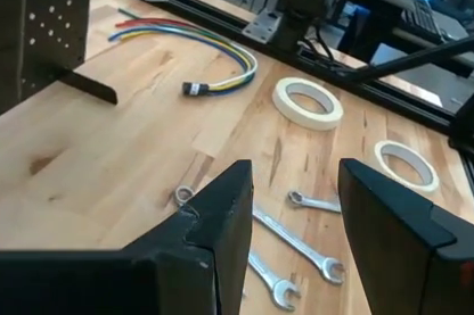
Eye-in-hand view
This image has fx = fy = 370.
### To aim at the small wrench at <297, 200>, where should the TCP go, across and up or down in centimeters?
3 cm to the right and 18 cm down.

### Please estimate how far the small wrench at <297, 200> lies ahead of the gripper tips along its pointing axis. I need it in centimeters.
Approx. 26 cm.

